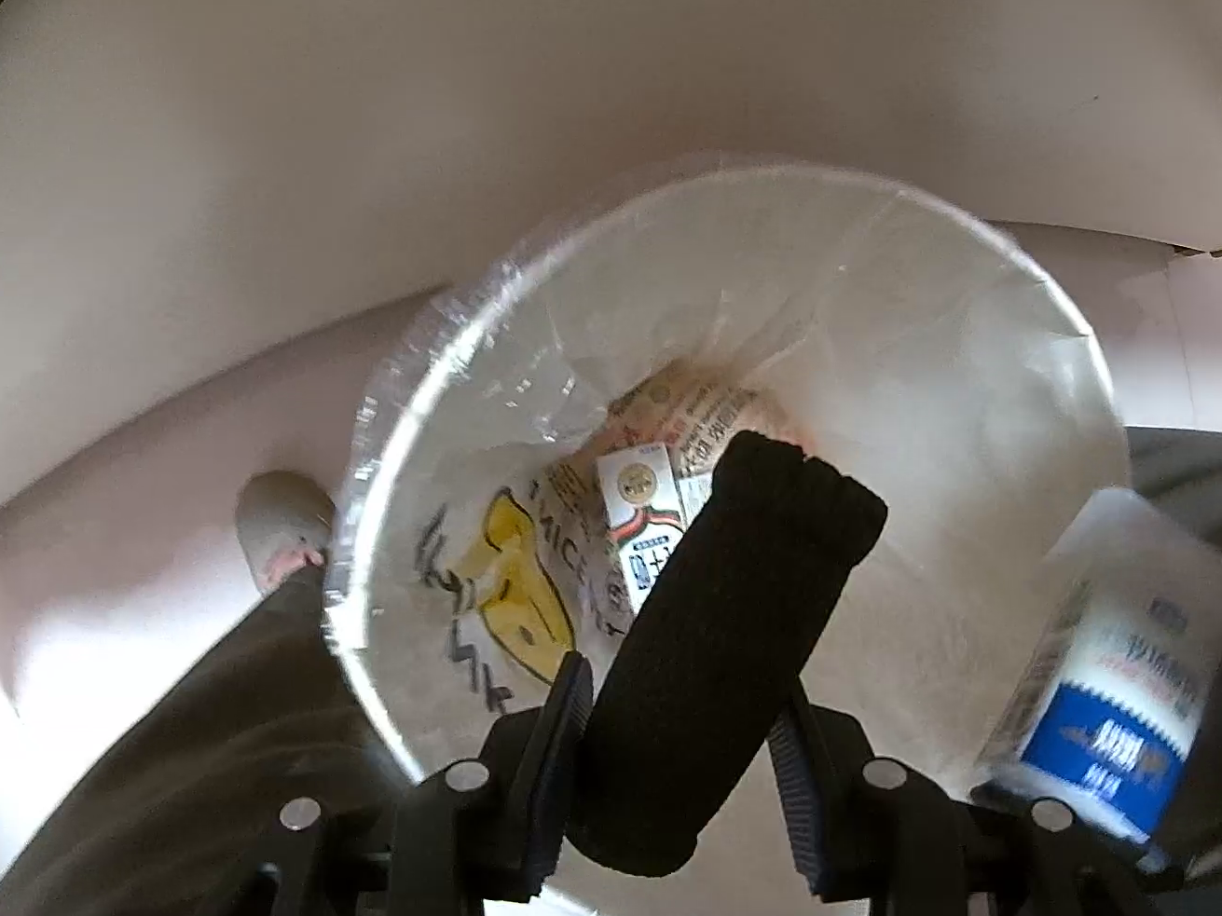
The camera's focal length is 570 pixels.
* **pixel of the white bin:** 1029,356
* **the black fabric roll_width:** 1.2 inches.
